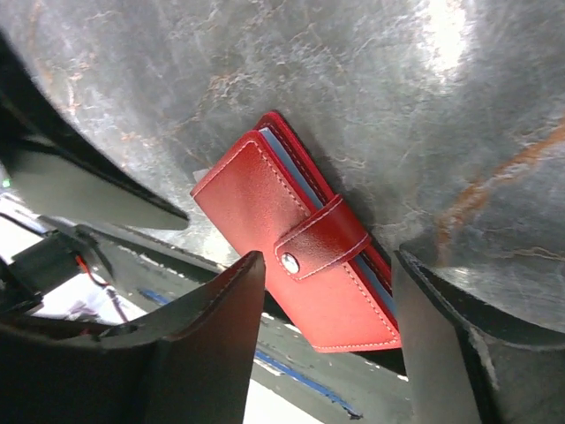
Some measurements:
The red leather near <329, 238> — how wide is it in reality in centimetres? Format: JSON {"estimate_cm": 2.2}
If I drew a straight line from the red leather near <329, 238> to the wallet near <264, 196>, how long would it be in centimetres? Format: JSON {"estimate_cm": 3.3}
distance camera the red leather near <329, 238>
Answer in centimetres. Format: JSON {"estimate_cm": 14.6}
